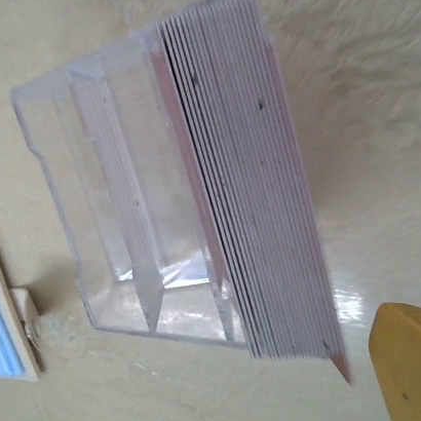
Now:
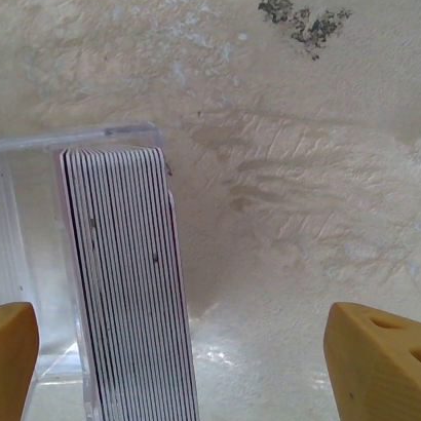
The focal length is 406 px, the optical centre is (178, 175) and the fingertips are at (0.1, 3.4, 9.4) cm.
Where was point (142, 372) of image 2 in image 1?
[265, 224]
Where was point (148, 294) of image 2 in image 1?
[259, 142]
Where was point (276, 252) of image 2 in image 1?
[391, 134]
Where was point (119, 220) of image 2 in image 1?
[220, 70]
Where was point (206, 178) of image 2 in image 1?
[303, 69]
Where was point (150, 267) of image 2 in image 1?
[257, 114]
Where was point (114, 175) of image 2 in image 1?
[209, 25]
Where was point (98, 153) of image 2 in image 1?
[191, 10]
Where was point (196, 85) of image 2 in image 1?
out of view
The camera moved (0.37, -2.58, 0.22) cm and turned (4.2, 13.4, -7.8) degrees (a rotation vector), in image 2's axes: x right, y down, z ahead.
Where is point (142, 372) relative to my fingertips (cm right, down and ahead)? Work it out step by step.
Same point in image 1: (265, 224)
Lens distortion: small
With the camera's turn undone = (265, 224) rotated by (-4.2, -13.4, 7.8) degrees = (160, 258)
Parallax in y = 258 - 372 = -114 px
Pixels from centre = 258 - 175 = 83 px
Depth = (focal length * move down - pixels from centre * move ahead) / parallax = (406 * (-2.58) - 83 * 0.22) / (-114) = (-1047.48 - 18.26) / (-114) = -1065.74 / (-114) = 9.3 cm
Right of the camera = (x - centre x) * depth / focal length = (142 - 178) * 9.3 / 406 = -0.8 cm
Down from the camera = (y - centre y) * depth / focal length = (372 - 175) * 9.3 / 406 = 4.5 cm
From the fingertips = (right, down, depth) - fingertips = (-0.8, 4.5, 9.3) - (0.1, 3.4, 9.4) = (-0.9, 1.1, -0.1) cm
Is that point where the fingertips would close? maybe
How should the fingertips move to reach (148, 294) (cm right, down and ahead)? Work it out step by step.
Same point in image 1: (259, 142)
Lens distortion: small
With the camera's turn undone = (259, 142) rotated by (-4.2, -13.4, 7.8) degrees = (165, 177)
Parallax in y = 177 - 294 = -117 px
Pixels from centre = 177 - 175 = 2 px
Depth = (focal length * move down - pixels from centre * move ahead) / parallax = (406 * (-2.58) - 2 * 0.22) / (-117) = (-1047.48 - 0.44) / (-117) = -1047.92 / (-117) = 9.0 cm
Right of the camera = (x - centre x) * depth / focal length = (148 - 178) * 9.0 / 406 = -0.7 cm
Down from the camera = (y - centre y) * depth / focal length = (294 - 175) * 9.0 / 406 = 2.6 cm
From the fingertips = (right, down, depth) - fingertips = (-0.7, 2.6, 9.0) - (0.1, 3.4, 9.4) = (-0.8, -0.8, -0.4) cm
Is that point where the fingertips would close? yes
